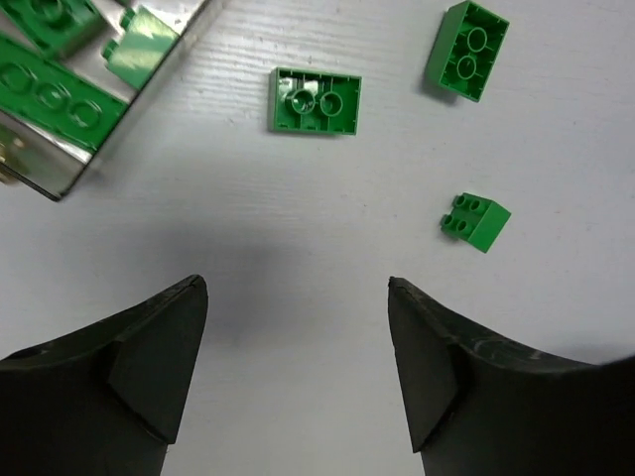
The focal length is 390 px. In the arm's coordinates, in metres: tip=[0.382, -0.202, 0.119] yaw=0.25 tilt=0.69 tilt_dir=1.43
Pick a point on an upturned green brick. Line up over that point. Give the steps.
Upturned green brick: at (316, 100)
Going straight down, the gripper lands at: (253, 228)
Gap right in the image ≈ 0.034 m
Gap up in the image ≈ 0.076 m
Image right, in the arm's axes = (cos(yaw), sin(yaw)) = (cos(0.25), sin(0.25)) = (0.969, 0.247)
Image up, in the arm's axes = (-sin(yaw), cos(yaw)) = (-0.247, 0.969)
Move = gap right × image right + gap up × image up = 0.034 × (0.969, 0.247) + 0.076 × (-0.247, 0.969) = (0.014, 0.082) m
New position = tip + move = (0.382, -0.202) + (0.014, 0.082) = (0.396, -0.120) m
Distance to move = √(0.014² + 0.082²) = 0.083 m
Lined up before the move (within 0.02 m)? 0.083 ≥ 0.02, so no
